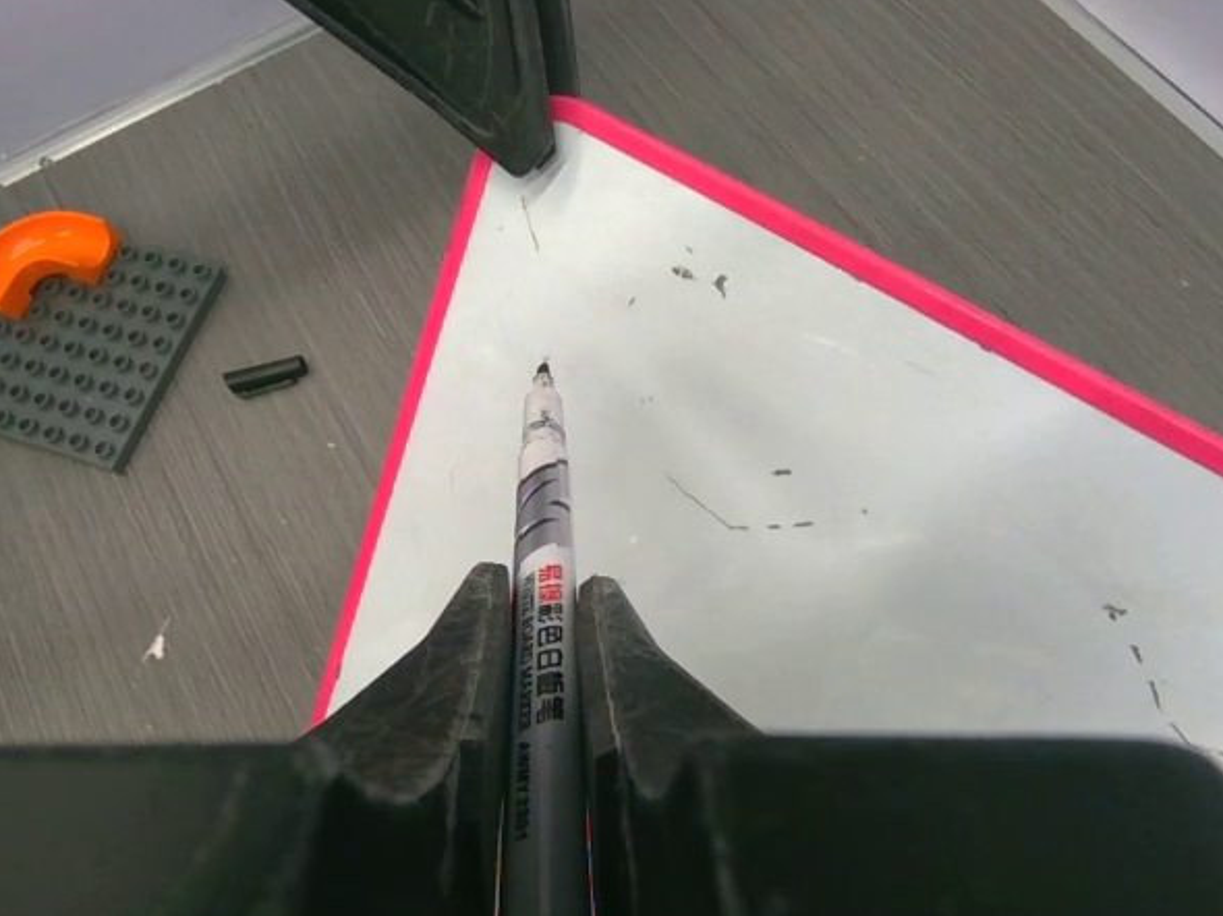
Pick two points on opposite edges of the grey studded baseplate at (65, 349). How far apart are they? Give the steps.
True size ≈ 12.7 cm
Endpoints: (17, 442), (124, 240)
Apparent size = √((124 - 17)² + (442 - 240)²) = 229 px
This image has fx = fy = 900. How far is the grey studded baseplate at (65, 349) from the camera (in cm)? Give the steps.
Depth = focal length × true size / apparent size = 900 × 12.7 / 229 = 49.9 cm
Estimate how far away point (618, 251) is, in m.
0.21
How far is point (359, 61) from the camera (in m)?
0.55
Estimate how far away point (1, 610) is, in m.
0.44
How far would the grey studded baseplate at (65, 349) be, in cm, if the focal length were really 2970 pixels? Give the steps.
Depth = focal length × true size / apparent size = 2970 × 12.7 / 229 = 164.7 cm
